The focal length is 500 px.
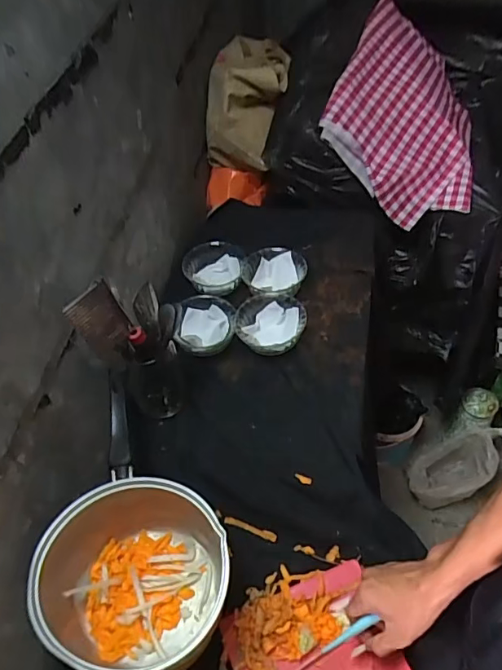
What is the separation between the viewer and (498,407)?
128.4 centimetres

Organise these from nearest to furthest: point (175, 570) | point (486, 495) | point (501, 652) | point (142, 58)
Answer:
point (501, 652), point (175, 570), point (142, 58), point (486, 495)

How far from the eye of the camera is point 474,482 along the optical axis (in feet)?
4.052

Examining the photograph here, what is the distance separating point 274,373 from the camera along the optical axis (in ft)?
2.473

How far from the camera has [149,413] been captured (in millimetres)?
722

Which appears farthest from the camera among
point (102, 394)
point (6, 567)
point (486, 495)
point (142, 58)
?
point (486, 495)

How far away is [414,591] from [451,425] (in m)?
0.960

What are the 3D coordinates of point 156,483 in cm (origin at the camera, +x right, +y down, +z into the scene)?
(-10.4, 16.5, 54.0)

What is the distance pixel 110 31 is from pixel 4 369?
42.5 centimetres

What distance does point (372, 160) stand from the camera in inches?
38.02

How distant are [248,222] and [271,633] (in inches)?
29.57

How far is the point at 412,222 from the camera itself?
0.980 m

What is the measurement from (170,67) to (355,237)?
1.495ft

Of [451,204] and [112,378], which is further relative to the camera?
[451,204]

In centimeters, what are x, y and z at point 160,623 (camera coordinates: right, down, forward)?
(-10.2, 32.6, 53.7)

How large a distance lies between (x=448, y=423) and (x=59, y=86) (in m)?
1.251

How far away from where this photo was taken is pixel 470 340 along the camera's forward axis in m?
1.272

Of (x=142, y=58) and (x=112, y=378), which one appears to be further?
(x=142, y=58)

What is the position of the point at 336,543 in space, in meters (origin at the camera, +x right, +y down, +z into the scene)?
(0.111, 0.270, 0.619)

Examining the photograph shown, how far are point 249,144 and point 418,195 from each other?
362mm

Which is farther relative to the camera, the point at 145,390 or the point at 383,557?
the point at 145,390

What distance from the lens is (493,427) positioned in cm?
130.8

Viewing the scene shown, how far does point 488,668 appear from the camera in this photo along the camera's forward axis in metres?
0.353
